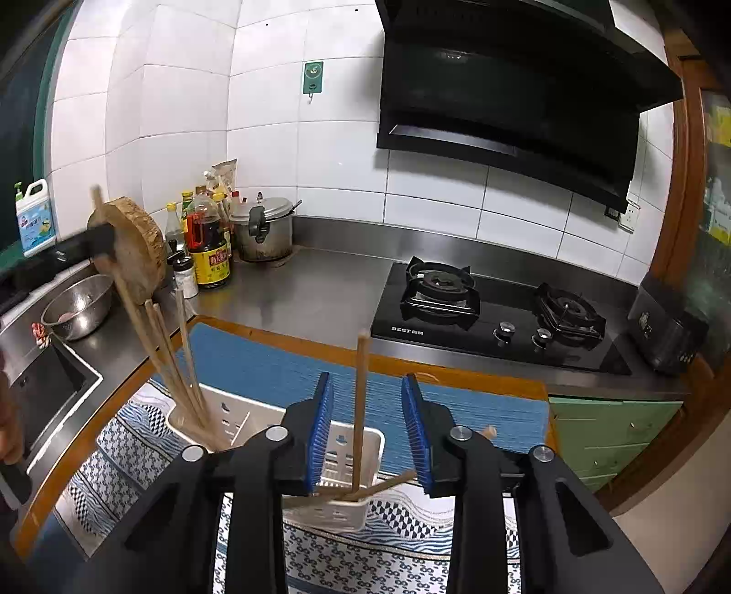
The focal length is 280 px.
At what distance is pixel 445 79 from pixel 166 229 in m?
0.941

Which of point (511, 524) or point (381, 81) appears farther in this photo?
point (381, 81)

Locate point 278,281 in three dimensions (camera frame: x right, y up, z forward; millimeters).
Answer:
(-247, 85, 789)

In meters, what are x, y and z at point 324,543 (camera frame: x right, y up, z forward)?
(-0.044, -0.258, 0.230)

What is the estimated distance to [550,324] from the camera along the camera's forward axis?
67.4 cm

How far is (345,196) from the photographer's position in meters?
0.928

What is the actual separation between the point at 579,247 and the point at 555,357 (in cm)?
53.1

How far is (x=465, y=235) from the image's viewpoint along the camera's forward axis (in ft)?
2.968

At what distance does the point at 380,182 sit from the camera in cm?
87.6

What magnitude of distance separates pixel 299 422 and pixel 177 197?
0.985m

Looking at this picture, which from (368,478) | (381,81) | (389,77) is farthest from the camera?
(381,81)

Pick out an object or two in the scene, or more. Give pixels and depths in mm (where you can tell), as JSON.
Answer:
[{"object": "chopstick", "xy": [361, 402]}, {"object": "green cabinet", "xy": [612, 434]}, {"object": "blue mat", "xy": [274, 366], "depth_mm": 457}]

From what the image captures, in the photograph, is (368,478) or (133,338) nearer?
(368,478)

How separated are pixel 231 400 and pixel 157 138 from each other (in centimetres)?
86.0

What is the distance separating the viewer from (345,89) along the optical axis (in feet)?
2.368

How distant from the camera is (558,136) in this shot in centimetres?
57.5

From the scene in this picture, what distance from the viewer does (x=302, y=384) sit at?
0.432 metres

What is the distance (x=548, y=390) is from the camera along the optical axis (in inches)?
19.81
